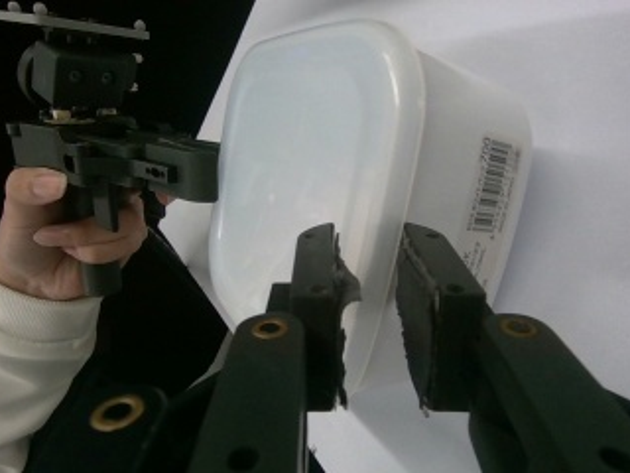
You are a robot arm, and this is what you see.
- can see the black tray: No
- Euclidean the barcode label at (489, 182)–pixel (510, 22): 9.3 cm
- pixel (65, 85) camera range: 22.9 cm
- distance from camera to pixel (223, 170): 20.8 cm
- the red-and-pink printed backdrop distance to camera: Red-and-pink printed backdrop not visible
